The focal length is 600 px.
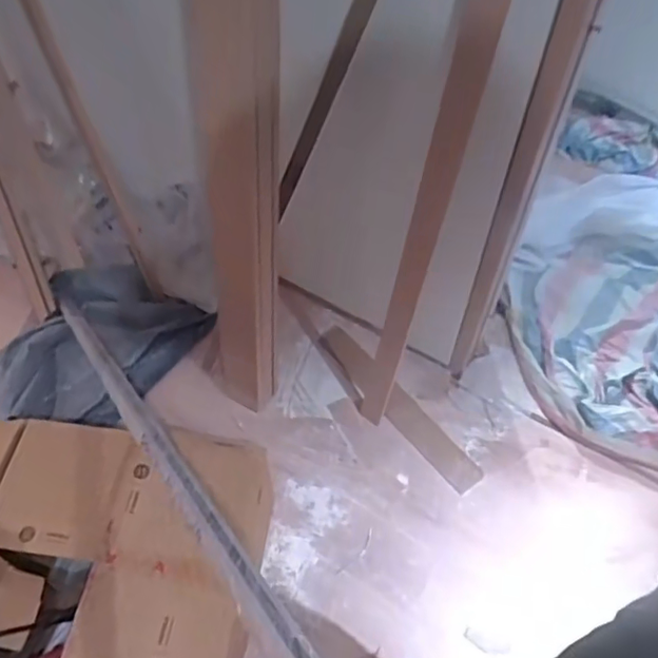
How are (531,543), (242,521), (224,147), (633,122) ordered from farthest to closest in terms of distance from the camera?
(633,122) → (531,543) → (242,521) → (224,147)

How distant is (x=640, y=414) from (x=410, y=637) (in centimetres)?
71.6

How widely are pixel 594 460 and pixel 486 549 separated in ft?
1.076

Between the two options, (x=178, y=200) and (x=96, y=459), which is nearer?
(x=96, y=459)

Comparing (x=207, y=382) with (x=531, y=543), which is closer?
(x=531, y=543)

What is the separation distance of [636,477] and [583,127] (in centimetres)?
101.8

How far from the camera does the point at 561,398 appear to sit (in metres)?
1.443

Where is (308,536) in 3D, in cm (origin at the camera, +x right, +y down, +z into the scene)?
(-4.4, 44.8, 130.3)

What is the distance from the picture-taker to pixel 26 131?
4.834ft

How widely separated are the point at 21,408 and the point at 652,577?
1.439 m

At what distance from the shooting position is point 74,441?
1161mm

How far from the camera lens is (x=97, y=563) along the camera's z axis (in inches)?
39.31

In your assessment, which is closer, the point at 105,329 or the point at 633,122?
the point at 105,329

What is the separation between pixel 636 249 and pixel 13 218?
1541 mm

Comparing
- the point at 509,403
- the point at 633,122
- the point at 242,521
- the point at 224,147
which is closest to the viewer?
the point at 224,147

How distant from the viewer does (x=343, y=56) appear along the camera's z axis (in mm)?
1077

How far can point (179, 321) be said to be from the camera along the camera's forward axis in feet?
4.947

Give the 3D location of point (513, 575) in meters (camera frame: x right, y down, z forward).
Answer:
(0.390, 0.522, 1.277)

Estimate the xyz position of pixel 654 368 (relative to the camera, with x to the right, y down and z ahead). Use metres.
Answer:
(0.796, 0.097, 1.475)

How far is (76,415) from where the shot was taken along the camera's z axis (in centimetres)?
144.7

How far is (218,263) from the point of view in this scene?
1.259m

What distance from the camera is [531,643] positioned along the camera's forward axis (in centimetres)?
119.3

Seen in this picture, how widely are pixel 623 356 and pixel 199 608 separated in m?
1.147
